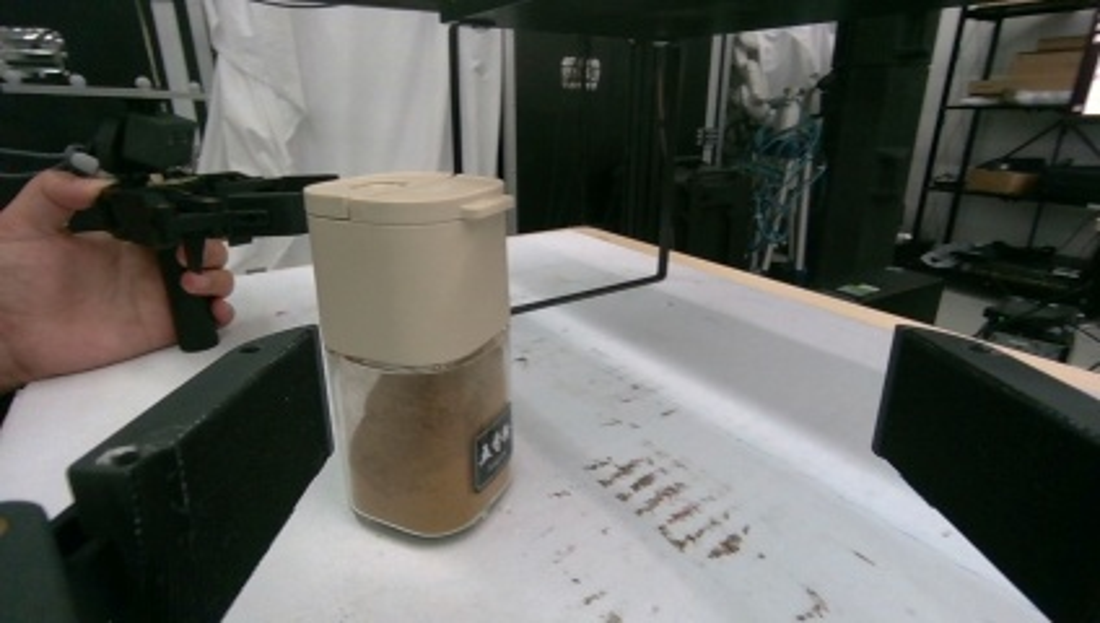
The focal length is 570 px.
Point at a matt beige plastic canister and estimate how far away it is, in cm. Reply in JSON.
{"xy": [406, 227], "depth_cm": 16.4}
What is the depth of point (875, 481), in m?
0.241
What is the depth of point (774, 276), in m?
2.421
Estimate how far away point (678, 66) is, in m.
0.450
